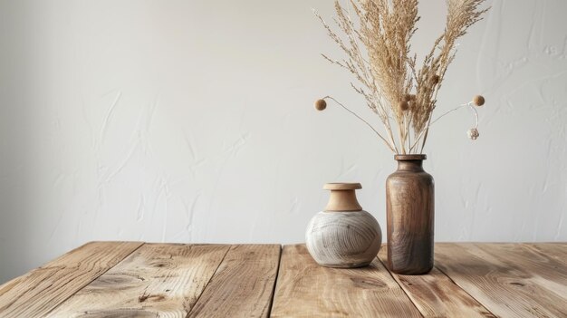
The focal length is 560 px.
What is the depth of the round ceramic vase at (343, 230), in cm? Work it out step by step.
Opposite edges: (343, 182), (343, 268)
Actual size ≈ 17.0 cm
Apparent size = 268 - 182 = 86 px
Distance = focal length · actual size / apparent size = 560 · 17.0 / 86 = 110.7 cm
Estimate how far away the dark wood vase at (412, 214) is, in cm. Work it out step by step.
Opposite edges: (410, 154), (409, 275)
Actual size ≈ 23.1 cm
Apparent size = √((410 - 409)² + (275 - 154)²) = 121 px
Distance = focal length · actual size / apparent size = 560 · 23.1 / 121 = 106.9 cm
